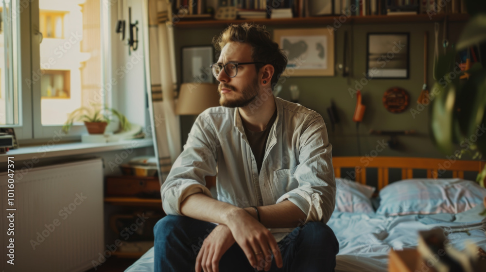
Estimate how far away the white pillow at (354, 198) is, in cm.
234.8
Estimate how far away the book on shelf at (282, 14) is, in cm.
278.5
